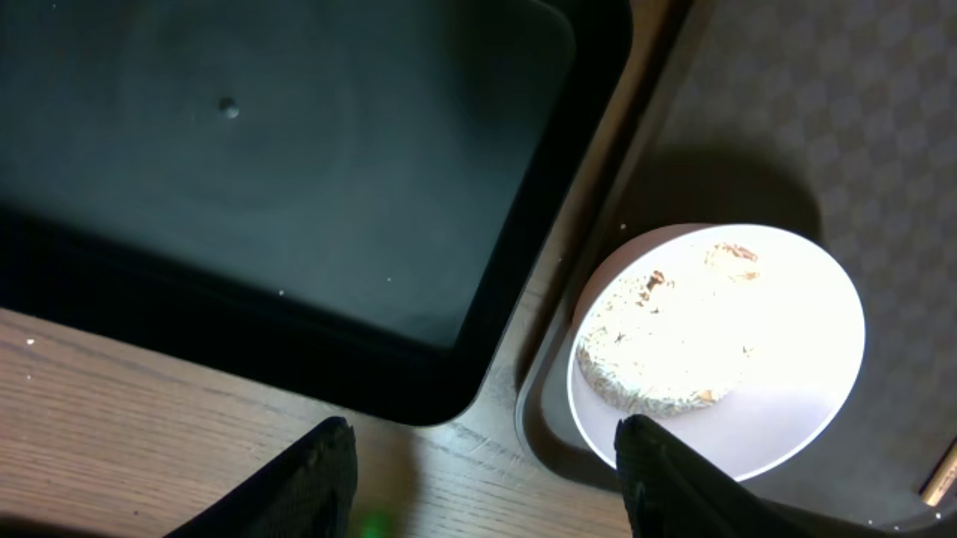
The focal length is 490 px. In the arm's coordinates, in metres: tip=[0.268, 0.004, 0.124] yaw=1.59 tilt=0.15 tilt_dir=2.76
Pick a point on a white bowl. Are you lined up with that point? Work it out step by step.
White bowl: at (755, 428)
Spot straight below the gripper: (462, 253)
Gap right in the picture ≈ 0.128 m
Gap up in the picture ≈ -0.068 m
Picture right, in the arm's axes = (cos(yaw), sin(yaw)) = (cos(1.59), sin(1.59)) = (-0.019, 1.000)
Picture up, in the arm's axes = (-sin(yaw), cos(yaw)) = (-1.000, -0.019)
Move = gap right × picture right + gap up × picture up = 0.128 × (-0.019, 1.000) + (-0.068) × (-1.000, -0.019) = (0.066, 0.129) m
Target = tip + move = (0.268, 0.004) + (0.066, 0.129) = (0.334, 0.133) m
Length of the move = √(0.066² + 0.129²) = 0.145 m
Lined up (within 0.02 m)? 0.145 ≥ 0.02, so no
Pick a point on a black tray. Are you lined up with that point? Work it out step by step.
Black tray: at (293, 241)
Spot straight below the gripper: (462, 253)
Gap right in the picture ≈ -0.076 m
Gap up in the picture ≈ 0.006 m
Picture right, in the arm's axes = (cos(yaw), sin(yaw)) = (cos(1.59), sin(1.59)) = (-0.019, 1.000)
Picture up, in the arm's axes = (-sin(yaw), cos(yaw)) = (-1.000, -0.019)
Move = gap right × picture right + gap up × picture up = -0.076 × (-0.019, 1.000) + 0.006 × (-1.000, -0.019) = (-0.005, -0.076) m
Target = tip + move = (0.268, 0.004) + (-0.005, -0.076) = (0.263, -0.072) m
Length of the move = √((-0.005)² + (-0.076)²) = 0.076 m
Lined up (within 0.02 m)? 0.076 ≥ 0.02, so no
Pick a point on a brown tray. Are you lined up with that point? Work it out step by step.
Brown tray: at (869, 499)
Spot straight below the gripper: (462, 253)
Gap right in the picture ≈ 0.239 m
Gap up in the picture ≈ -0.153 m
Picture right, in the arm's axes = (cos(yaw), sin(yaw)) = (cos(1.59), sin(1.59)) = (-0.019, 1.000)
Picture up, in the arm's axes = (-sin(yaw), cos(yaw)) = (-1.000, -0.019)
Move = gap right × picture right + gap up × picture up = 0.239 × (-0.019, 1.000) + (-0.153) × (-1.000, -0.019) = (0.148, 0.242) m
Target = tip + move = (0.268, 0.004) + (0.148, 0.242) = (0.416, 0.246) m
Length of the move = √(0.148² + 0.242²) = 0.284 m
Lined up (within 0.02 m)? 0.284 ≥ 0.02, so no
